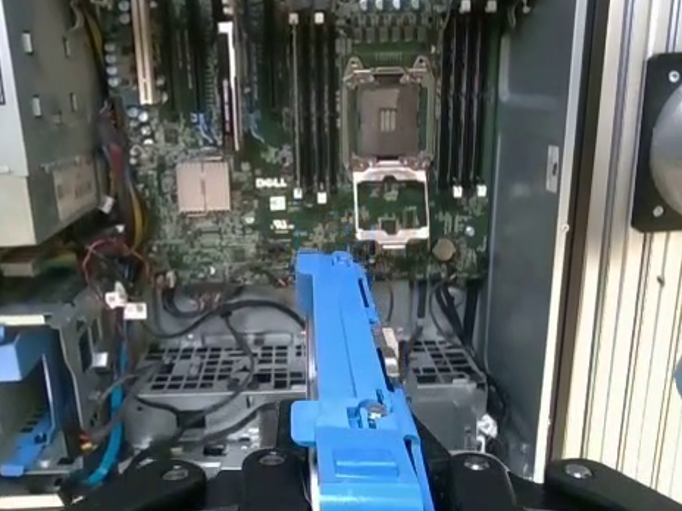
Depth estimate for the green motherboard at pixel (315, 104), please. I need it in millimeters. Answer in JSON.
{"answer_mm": 483}
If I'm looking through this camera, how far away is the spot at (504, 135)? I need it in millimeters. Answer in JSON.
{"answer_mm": 496}
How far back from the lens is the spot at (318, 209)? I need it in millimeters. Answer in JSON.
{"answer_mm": 512}
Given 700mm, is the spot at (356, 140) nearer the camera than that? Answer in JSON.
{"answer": true}
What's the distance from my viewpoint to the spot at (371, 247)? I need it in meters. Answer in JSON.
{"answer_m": 0.516}
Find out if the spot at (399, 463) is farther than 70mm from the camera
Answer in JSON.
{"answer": true}
